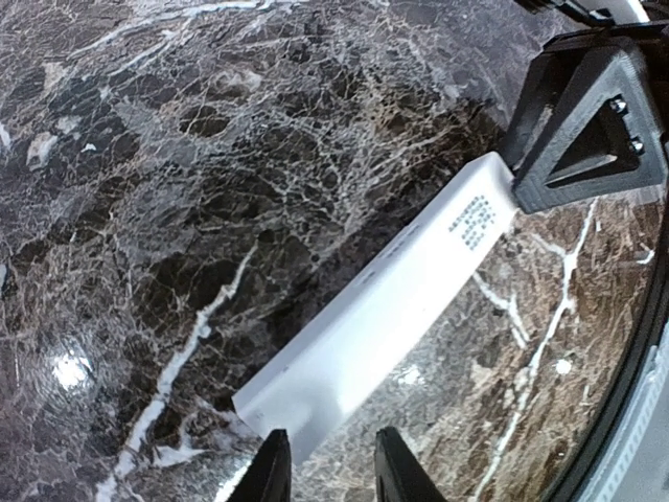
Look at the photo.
[request] How far does the camera sit from the remote control at (388, 314)? Reply in plain English.
[reply] 11.9 centimetres, roughly.
[request] Which one is deeper in the image, point (174, 315) or point (400, 117)? Reply in plain English.
[reply] It would be point (400, 117).
[request] Is point (280, 15) nearer the camera than point (135, 219) is?
[reply] no
[request] Tell me how far it is between point (223, 362) and the remote control at (388, 314). Reply in plain English.
[reply] About 6.2 centimetres, straight-line.
[request] Work out how far point (174, 315) is from point (135, 219). Reply in plain English.
[reply] It's about 3.8 centimetres.
